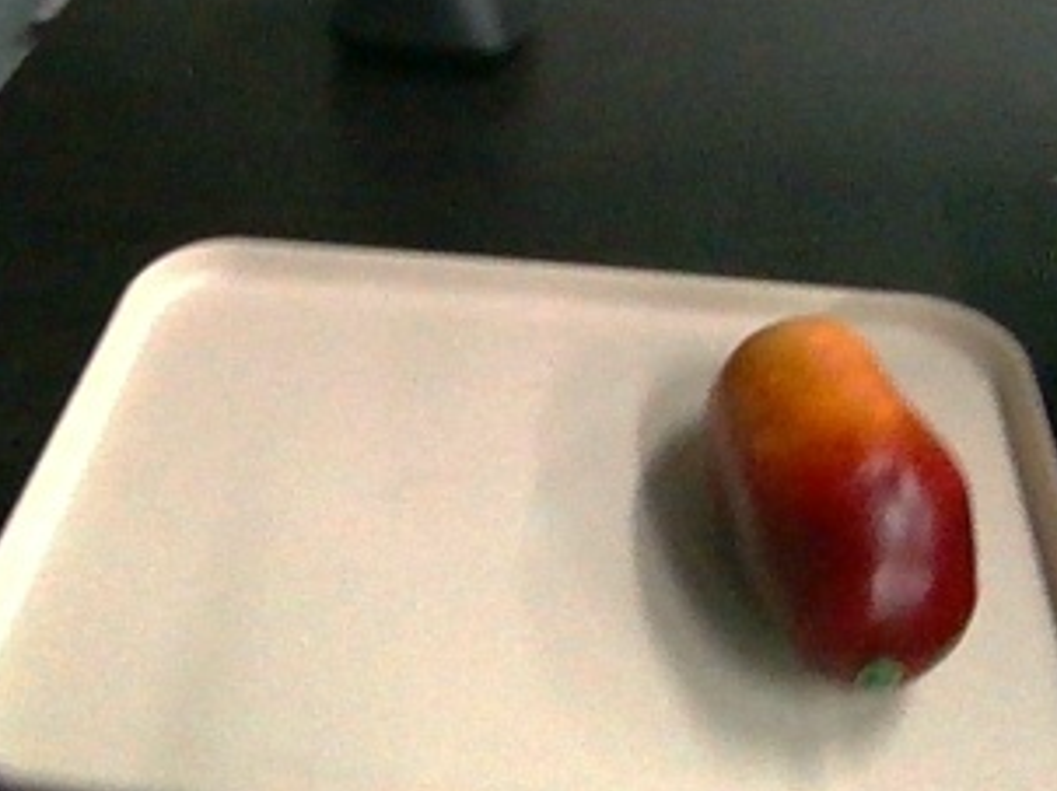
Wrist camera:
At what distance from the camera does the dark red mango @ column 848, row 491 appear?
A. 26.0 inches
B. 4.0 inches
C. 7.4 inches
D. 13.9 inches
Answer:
D
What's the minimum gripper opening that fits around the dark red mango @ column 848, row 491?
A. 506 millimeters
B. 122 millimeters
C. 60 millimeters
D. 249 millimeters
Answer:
C
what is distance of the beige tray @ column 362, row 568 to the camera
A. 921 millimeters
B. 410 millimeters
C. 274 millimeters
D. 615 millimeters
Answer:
B
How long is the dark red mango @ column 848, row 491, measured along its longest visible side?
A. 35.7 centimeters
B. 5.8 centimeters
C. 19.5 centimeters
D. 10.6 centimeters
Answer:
D
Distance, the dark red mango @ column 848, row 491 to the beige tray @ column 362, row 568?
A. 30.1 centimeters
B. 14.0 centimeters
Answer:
B
